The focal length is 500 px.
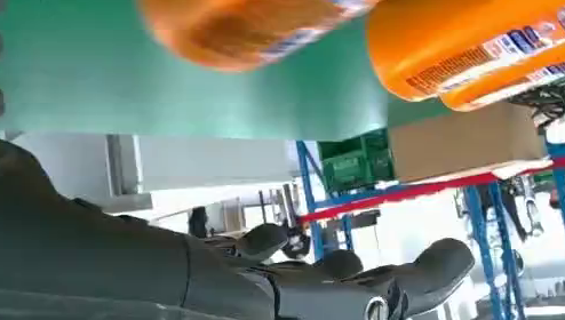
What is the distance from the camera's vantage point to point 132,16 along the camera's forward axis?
35.4 cm

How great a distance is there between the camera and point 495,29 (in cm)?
29.5

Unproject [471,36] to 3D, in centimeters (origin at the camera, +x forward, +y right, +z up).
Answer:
(30.5, 12.2, 8.0)

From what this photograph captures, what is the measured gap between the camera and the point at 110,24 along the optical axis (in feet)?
1.20

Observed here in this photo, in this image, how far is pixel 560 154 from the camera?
8.144 feet

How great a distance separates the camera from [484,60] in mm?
328

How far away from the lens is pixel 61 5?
32.9cm

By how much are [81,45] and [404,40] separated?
0.24 meters

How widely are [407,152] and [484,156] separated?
0.473 feet

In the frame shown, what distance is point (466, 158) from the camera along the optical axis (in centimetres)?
85.9

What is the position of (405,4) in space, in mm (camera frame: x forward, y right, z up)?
(319, 82, 104)

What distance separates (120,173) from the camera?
1565 millimetres

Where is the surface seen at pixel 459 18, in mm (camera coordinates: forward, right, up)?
(299, 112, 90)

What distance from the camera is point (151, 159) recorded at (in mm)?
1563
